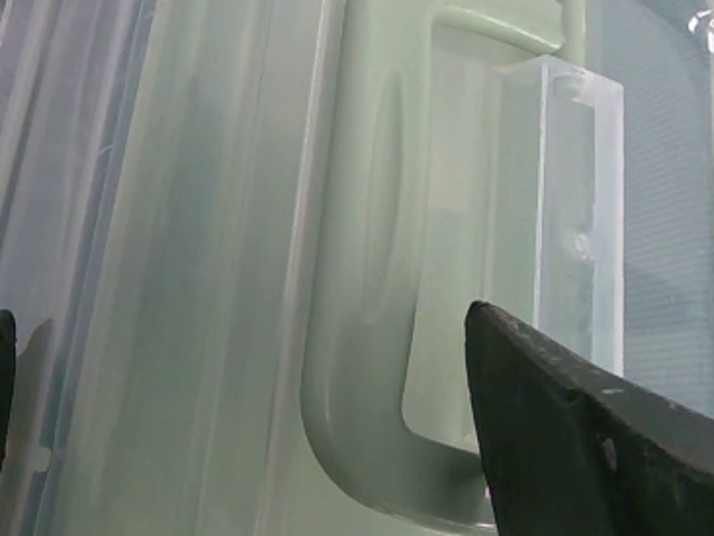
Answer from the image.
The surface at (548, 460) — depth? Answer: The surface at (548, 460) lies at roughly 11.1 centimeters from the camera.
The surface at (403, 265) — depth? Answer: The surface at (403, 265) lies at roughly 14.9 centimeters from the camera.
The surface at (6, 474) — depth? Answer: The surface at (6, 474) lies at roughly 12.5 centimeters from the camera.
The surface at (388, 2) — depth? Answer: The surface at (388, 2) lies at roughly 16.0 centimeters from the camera.
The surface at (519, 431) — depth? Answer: The surface at (519, 431) lies at roughly 12.3 centimeters from the camera.
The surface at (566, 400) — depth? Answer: The surface at (566, 400) lies at roughly 10.6 centimeters from the camera.
